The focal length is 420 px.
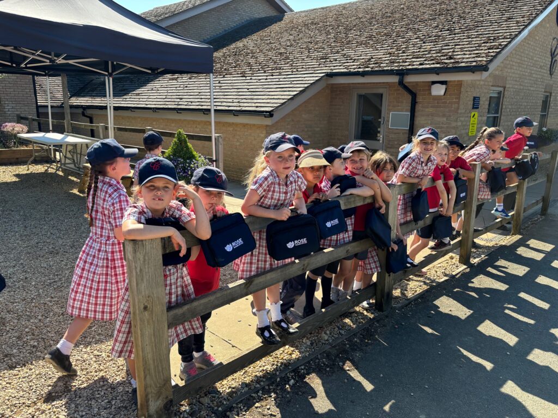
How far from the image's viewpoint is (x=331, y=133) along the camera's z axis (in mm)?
11633

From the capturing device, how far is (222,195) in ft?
9.21

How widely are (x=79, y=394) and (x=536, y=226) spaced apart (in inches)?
287

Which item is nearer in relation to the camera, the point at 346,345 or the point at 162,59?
the point at 346,345

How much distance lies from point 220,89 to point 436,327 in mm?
10321

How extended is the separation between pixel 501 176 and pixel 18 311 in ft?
19.2

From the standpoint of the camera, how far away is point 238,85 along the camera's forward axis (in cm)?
1227

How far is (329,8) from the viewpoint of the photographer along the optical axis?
56.6ft

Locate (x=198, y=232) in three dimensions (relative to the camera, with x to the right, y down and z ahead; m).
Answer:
(-0.46, 0.14, 2.44)

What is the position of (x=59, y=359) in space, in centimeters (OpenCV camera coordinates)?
(-149, 102, 288)

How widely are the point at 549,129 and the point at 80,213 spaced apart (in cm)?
1519

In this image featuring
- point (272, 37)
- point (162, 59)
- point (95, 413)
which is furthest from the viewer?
point (272, 37)

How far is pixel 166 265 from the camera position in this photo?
2.42m

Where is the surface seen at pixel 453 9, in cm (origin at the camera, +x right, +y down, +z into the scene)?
(494, -566, 1203)

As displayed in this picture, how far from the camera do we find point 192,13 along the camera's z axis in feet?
60.7

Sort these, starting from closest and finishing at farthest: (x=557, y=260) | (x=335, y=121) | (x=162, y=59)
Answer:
(x=557, y=260) < (x=162, y=59) < (x=335, y=121)

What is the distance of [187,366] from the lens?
9.53ft

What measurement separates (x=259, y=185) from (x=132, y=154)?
3.46 feet

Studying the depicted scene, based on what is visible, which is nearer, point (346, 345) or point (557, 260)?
point (346, 345)

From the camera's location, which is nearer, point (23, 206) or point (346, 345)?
point (346, 345)

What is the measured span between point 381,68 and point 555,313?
697 cm

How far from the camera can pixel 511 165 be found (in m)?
6.29

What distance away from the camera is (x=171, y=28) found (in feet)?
60.2
